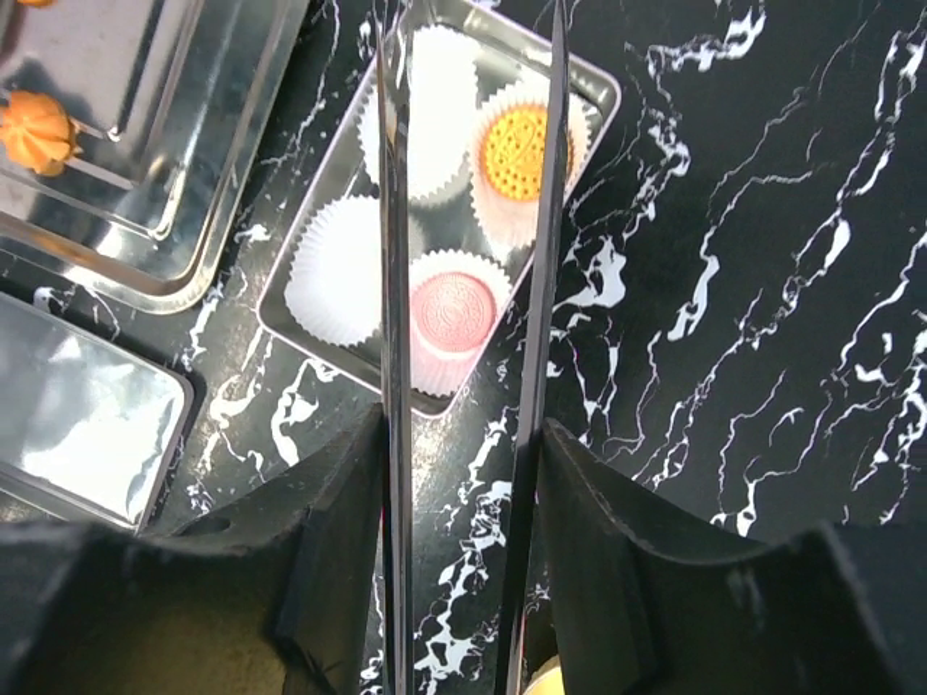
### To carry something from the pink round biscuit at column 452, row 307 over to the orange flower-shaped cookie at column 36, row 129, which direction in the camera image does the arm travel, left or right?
Left.

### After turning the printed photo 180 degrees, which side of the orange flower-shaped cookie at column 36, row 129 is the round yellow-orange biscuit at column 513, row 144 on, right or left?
Left.

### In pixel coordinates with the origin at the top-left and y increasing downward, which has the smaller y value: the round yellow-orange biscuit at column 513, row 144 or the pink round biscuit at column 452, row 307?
The round yellow-orange biscuit.

